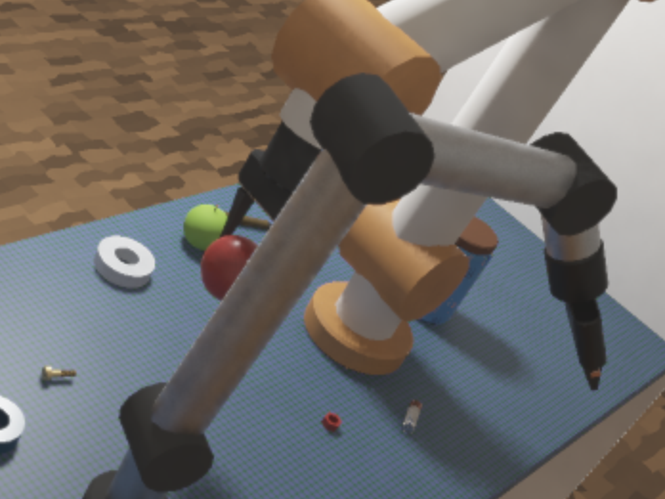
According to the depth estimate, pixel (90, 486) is 103 centimeters from the camera.
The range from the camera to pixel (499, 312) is 167 centimeters.
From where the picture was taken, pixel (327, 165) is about 84 centimeters away.
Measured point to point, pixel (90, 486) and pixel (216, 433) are 21 centimeters apart.
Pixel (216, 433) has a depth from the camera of 121 centimeters.
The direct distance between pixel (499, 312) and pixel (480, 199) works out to 39 centimeters.
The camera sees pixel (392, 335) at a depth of 144 centimeters.
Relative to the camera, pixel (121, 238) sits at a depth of 138 centimeters.
